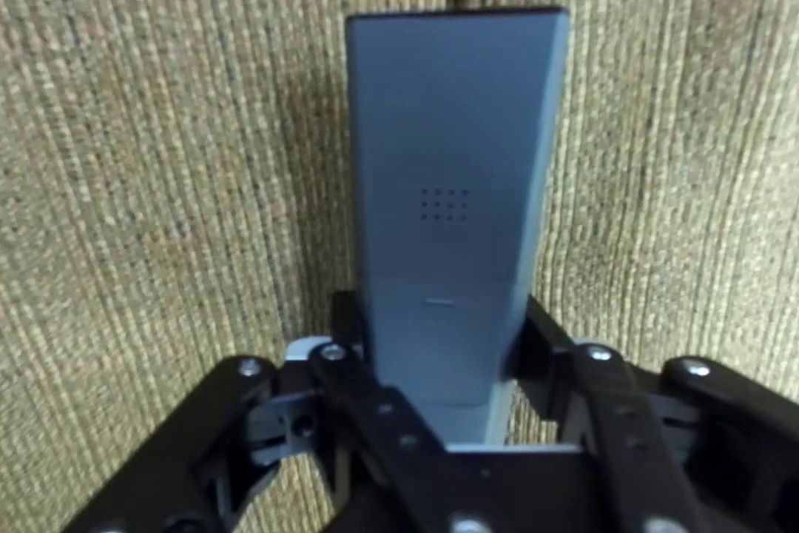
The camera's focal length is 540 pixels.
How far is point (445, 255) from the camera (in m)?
0.128
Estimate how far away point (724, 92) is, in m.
0.142
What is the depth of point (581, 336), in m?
0.169
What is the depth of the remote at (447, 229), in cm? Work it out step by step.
Actual span ≈ 4.1 cm
Edge pixels: (356, 232), (539, 226)
Span in pixels = sqrt((539 - 356)^2 + (232 - 226)^2) = 183 px
Depth = focal length * actual span / span in pixels = 540 * 4.1 / 183 = 12.1 cm
